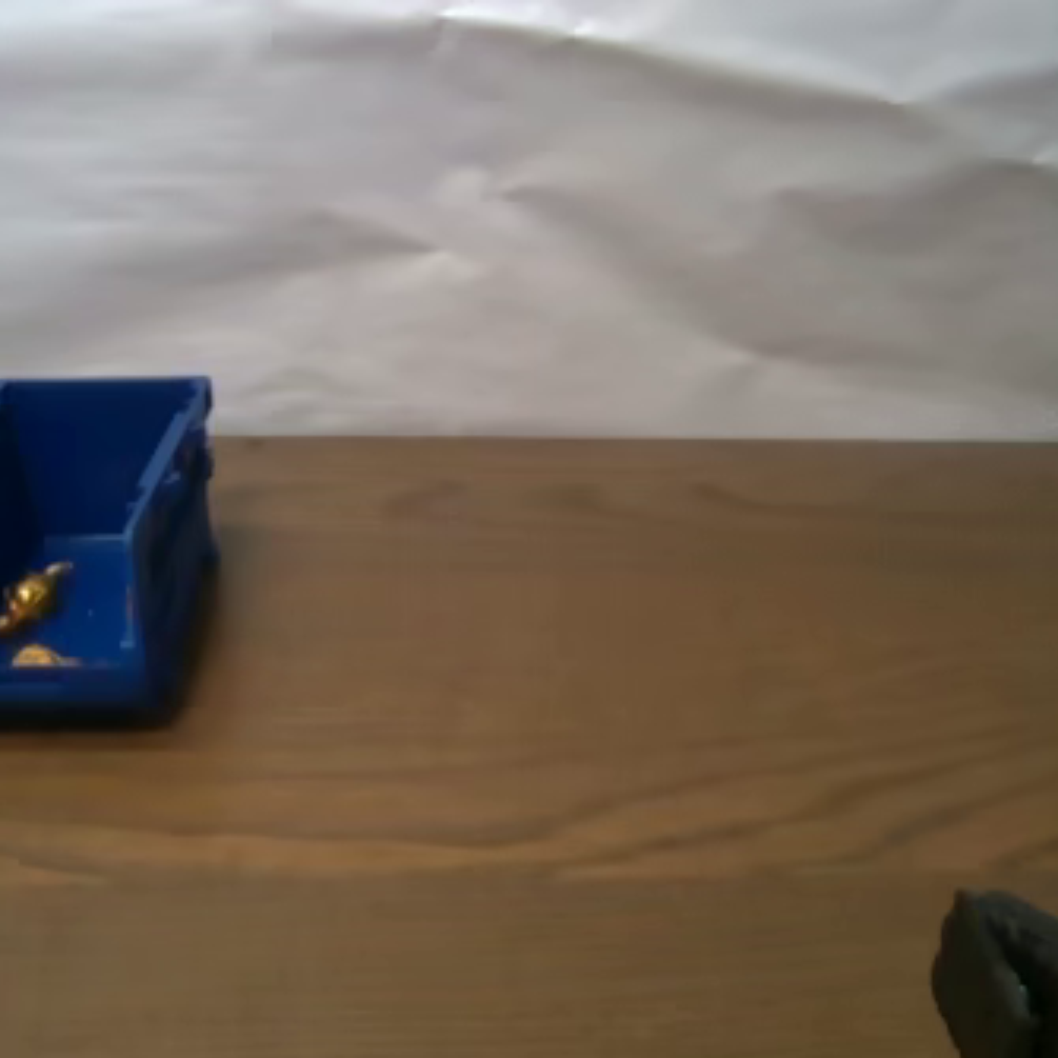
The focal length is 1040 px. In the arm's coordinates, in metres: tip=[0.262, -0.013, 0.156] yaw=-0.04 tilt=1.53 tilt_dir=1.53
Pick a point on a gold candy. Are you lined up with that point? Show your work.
Gold candy: at (36, 595)
Spot straight below the gripper: below the picture
Offset right in the picture: about -0.188 m
Offset up in the picture: about 0.299 m
Picture right, in the arm's axes = (cos(yaw), sin(yaw)) = (cos(-0.04), sin(-0.04)) = (0.999, -0.040)
Picture up, in the arm's axes = (-sin(yaw), cos(yaw)) = (0.040, 0.999)
Move = offset right * picture right + offset up * picture up = -0.188 * (0.999, -0.040) + 0.299 * (0.040, 0.999) = (-0.176, 0.306) m
New position = tip + move = (0.262, -0.013) + (-0.176, 0.306) = (0.086, 0.293) m
Length of the move = sqrt((-0.176)^2 + 0.306^2) = 0.353 m
Lined up (within 0.02 m)? 0.353 >= 0.02, so no
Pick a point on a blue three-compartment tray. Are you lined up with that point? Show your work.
Blue three-compartment tray: at (1, 475)
Spot straight below the gripper: below the picture
Offset right in the picture: about -0.207 m
Offset up in the picture: about 0.332 m
Picture right, in the arm's axes = (cos(yaw), sin(yaw)) = (cos(-0.04), sin(-0.04)) = (0.999, -0.040)
Picture up, in the arm's axes = (-sin(yaw), cos(yaw)) = (0.040, 0.999)
Move = offset right * picture right + offset up * picture up = -0.207 * (0.999, -0.040) + 0.332 * (0.040, 0.999) = (-0.194, 0.340) m
New position = tip + move = (0.262, -0.013) + (-0.194, 0.340) = (0.068, 0.327) m
Length of the move = sqrt((-0.194)^2 + 0.340^2) = 0.391 m
Lined up (within 0.02 m)? 0.391 >= 0.02, so no
